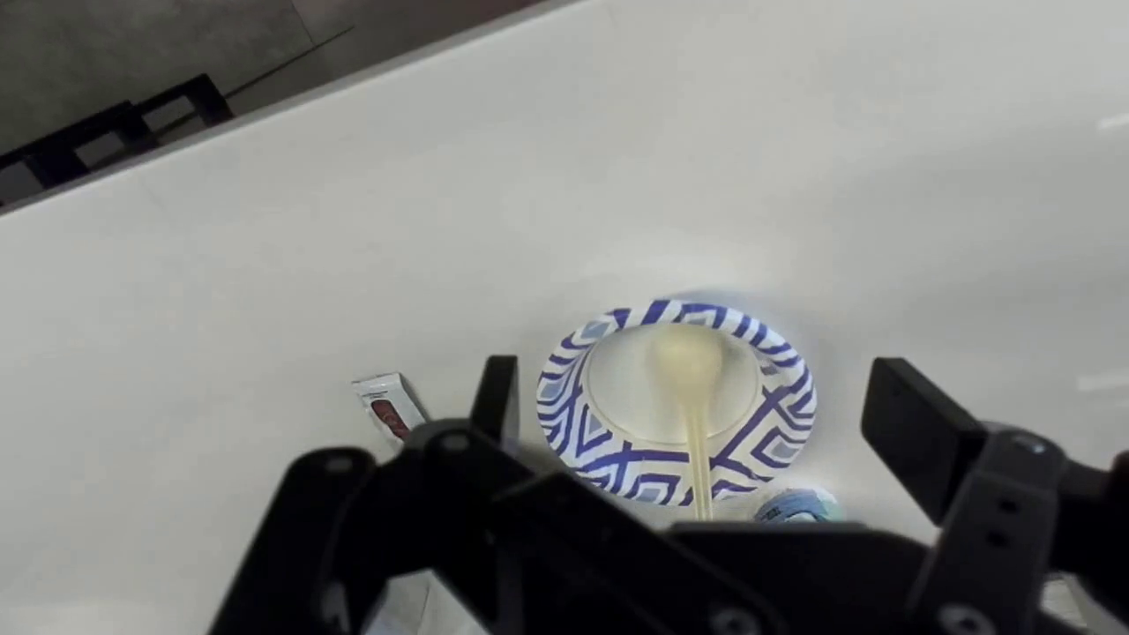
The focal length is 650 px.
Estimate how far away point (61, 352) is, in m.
0.45
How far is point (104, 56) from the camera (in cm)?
125.4
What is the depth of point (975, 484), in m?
0.10
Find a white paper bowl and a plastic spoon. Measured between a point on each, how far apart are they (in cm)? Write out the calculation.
White paper bowl: pixel (617, 437), depth ≈ 40.8 cm
Plastic spoon: pixel (688, 349), depth ≈ 36.0 cm
Offset across the image ≈ 6.8 cm
Depth offset = 40.8 - 36.0 = 4.8 cm
Distance = sqrt(offset across the image^2 + depth offset^2) = sqrt(6.8^2 + 4.8^2) = 8.3 cm
